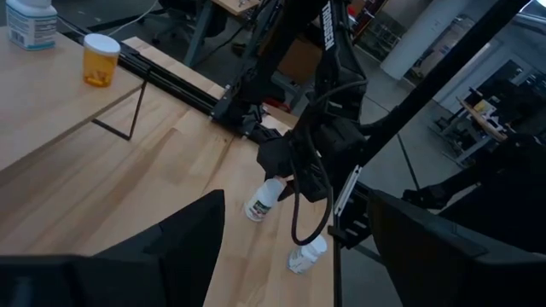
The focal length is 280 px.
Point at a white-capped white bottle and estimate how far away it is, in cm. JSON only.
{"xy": [304, 256], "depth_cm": 52.6}
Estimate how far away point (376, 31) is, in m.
5.742
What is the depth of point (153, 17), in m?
2.948
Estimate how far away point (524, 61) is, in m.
5.129
